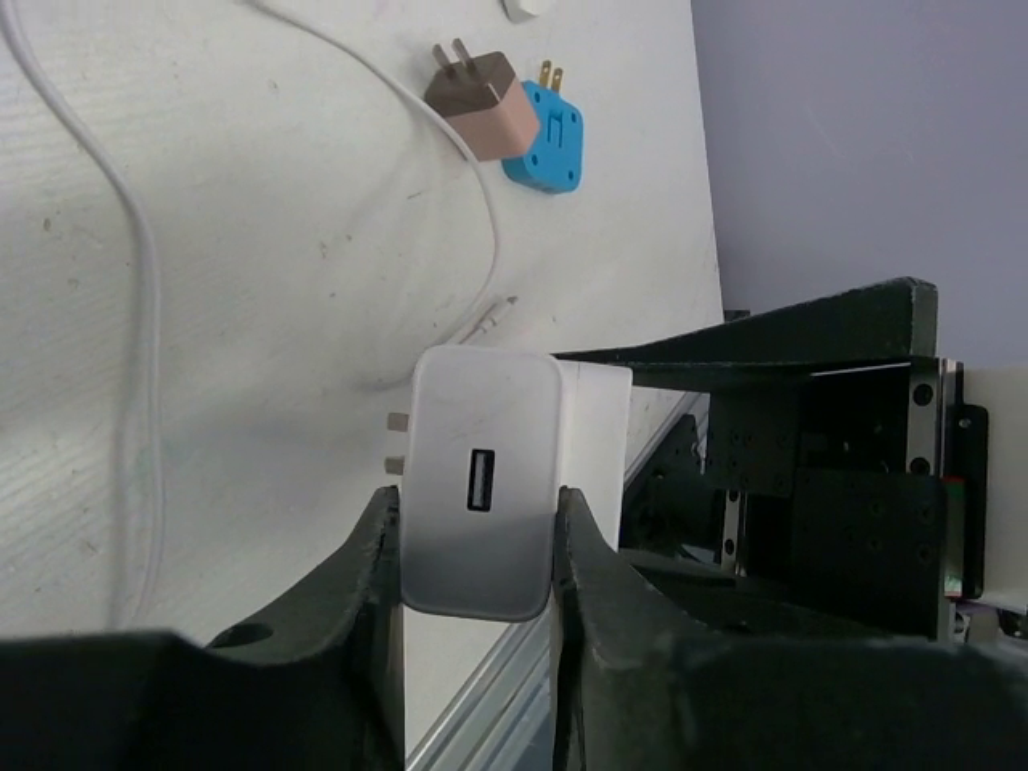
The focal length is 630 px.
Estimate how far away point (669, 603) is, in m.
0.082
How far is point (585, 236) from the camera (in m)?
0.446
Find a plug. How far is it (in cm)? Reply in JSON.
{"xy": [476, 92], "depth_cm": 29.6}
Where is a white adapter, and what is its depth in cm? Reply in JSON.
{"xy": [479, 485], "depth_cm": 12.3}
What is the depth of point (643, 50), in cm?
49.3
